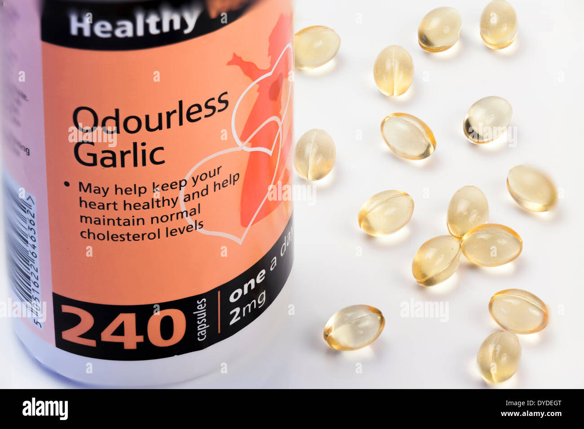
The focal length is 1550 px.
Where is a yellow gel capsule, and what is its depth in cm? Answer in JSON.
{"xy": [491, 244], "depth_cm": 25.8}
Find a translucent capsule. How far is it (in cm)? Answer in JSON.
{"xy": [354, 327], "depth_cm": 24.4}
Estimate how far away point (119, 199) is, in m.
0.21
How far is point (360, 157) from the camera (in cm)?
27.9
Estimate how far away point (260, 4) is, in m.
0.21
